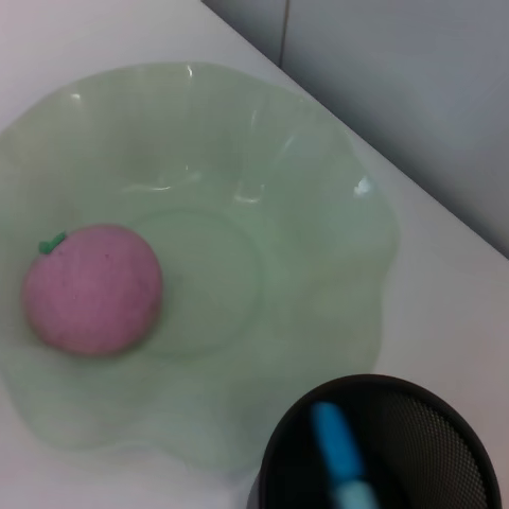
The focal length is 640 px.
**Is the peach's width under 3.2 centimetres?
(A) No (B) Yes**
A

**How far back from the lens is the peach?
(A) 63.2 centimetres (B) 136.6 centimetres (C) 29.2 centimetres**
C

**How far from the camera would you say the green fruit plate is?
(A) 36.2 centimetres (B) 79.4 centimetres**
A

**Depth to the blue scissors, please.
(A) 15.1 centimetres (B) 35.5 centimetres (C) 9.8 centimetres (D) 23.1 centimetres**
D

